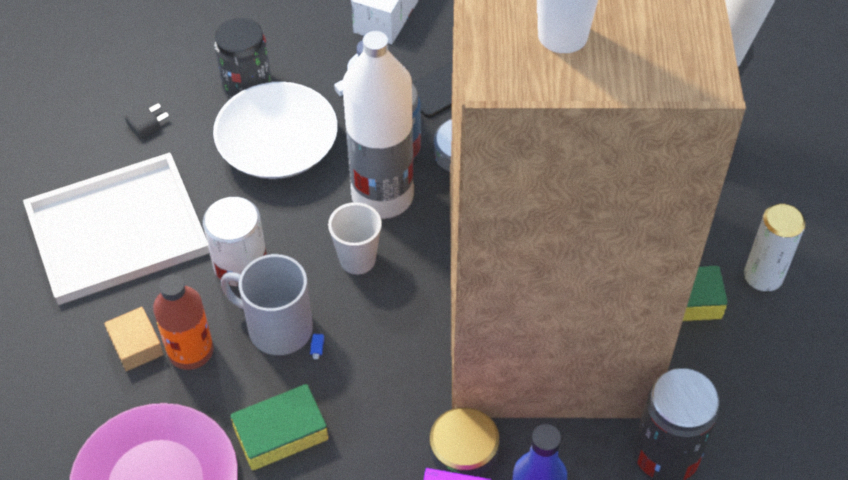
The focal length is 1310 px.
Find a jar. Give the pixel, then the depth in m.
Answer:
(241, 56), 1.887 m

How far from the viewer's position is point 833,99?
6.459 ft

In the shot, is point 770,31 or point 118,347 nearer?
point 118,347

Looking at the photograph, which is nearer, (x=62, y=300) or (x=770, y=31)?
(x=62, y=300)

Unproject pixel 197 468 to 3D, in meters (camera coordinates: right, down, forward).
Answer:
(-0.280, 0.282, 1.615)

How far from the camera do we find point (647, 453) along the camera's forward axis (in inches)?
61.66

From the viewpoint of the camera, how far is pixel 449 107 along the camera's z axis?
6.424ft

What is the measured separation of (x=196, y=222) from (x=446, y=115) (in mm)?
408

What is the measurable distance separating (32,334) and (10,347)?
3.2 centimetres

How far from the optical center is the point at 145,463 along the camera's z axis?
162.0 cm

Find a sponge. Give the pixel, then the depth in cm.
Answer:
[279,426], 161.2 cm

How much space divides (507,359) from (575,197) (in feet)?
1.046

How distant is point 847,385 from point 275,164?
0.842 m

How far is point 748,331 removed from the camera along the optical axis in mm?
1732

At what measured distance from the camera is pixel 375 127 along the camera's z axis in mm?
1682

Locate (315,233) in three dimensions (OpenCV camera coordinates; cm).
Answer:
(-15.1, -0.9, 182.7)

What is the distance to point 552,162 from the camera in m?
1.241

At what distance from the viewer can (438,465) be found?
1.607 metres

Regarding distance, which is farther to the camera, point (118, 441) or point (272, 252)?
point (272, 252)
